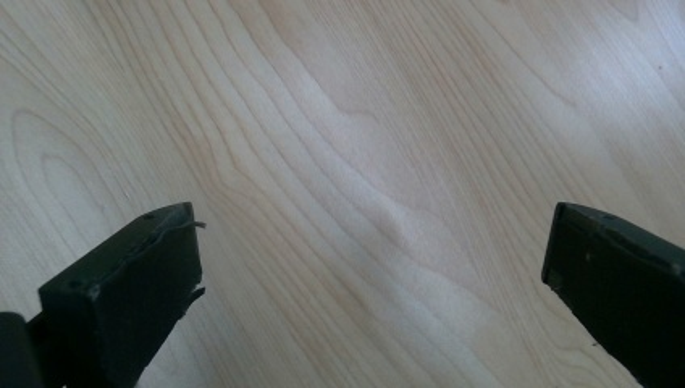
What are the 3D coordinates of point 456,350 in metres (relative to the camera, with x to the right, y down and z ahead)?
(0.053, 0.072, 0.162)

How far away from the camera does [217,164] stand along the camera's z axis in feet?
0.50

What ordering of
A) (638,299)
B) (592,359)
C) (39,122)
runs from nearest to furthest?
(638,299) → (39,122) → (592,359)

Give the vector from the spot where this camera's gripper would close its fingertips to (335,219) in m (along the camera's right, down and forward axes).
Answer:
(-0.012, 0.005, 0.046)

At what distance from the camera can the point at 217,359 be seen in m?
0.15

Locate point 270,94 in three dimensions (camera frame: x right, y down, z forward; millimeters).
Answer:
(-32, -45, 159)

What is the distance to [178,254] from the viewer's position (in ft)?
0.26

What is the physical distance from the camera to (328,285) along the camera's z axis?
0.511 ft

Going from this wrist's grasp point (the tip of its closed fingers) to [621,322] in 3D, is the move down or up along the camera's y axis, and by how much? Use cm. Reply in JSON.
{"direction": "down", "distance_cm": 1.8}

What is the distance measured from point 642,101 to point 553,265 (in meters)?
0.17

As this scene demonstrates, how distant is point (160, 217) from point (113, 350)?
2.9 cm

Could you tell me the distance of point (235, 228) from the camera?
152 millimetres

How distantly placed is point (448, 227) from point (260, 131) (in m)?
0.10

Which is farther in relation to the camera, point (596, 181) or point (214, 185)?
point (596, 181)

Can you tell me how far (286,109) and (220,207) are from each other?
0.173 ft

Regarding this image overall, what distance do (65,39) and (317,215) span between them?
0.13 meters

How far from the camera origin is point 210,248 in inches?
5.90

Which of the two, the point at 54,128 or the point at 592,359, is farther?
the point at 592,359

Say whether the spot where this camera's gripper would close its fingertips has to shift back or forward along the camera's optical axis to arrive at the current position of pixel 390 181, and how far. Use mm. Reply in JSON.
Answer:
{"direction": "forward", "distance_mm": 51}

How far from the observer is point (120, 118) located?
0.15 meters

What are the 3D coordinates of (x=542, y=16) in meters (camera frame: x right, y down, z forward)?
(0.105, -0.093, 0.183)

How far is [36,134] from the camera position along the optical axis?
14.3 centimetres

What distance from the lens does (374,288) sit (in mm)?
158

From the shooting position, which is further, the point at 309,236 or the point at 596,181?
the point at 596,181

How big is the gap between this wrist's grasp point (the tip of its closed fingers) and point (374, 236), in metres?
0.05

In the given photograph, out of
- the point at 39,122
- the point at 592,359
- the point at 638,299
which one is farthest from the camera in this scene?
the point at 592,359

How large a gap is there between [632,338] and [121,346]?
9.3cm
